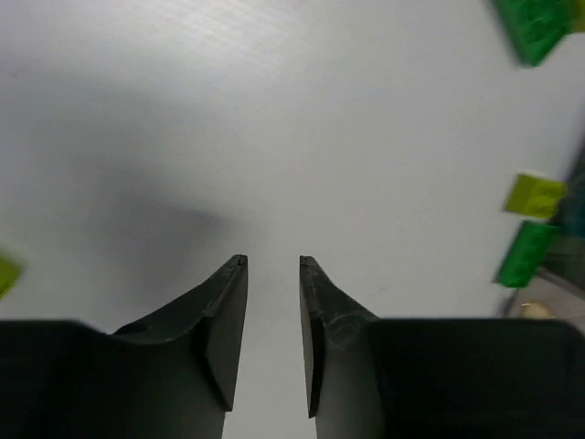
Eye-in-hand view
Give your best guess for how wide the yellow-green brick at 537,196 is. In mm, please. Around 38mm across.
Report the depth value at the yellow-green brick at 537,196. In mm, please. Around 277mm.
